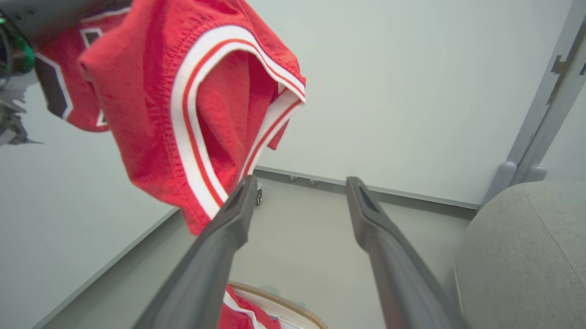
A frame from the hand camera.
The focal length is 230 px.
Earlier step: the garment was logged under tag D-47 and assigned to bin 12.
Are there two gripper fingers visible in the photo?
Yes, two dark gripper fingers reach up from the bottom edge.
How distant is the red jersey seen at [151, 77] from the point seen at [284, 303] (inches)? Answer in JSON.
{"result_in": 16.5}
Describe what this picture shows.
A wrist or gripper camera looks past two dark fingers at a red garment with white trim held up on the left, with more red fabric below and a grey upholstered piece on the right.
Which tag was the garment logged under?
D-47
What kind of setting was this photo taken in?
Indoors, with plain pale walls and floor
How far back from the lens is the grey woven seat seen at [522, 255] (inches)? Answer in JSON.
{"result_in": 11.5}
